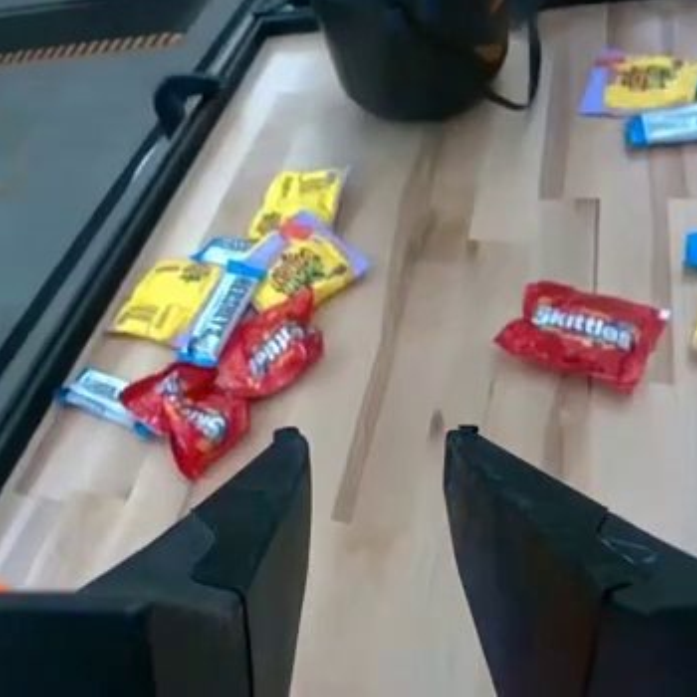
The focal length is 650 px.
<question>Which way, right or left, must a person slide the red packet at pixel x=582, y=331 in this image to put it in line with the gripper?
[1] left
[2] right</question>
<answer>1</answer>
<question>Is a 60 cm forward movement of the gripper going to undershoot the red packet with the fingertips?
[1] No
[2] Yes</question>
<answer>1</answer>
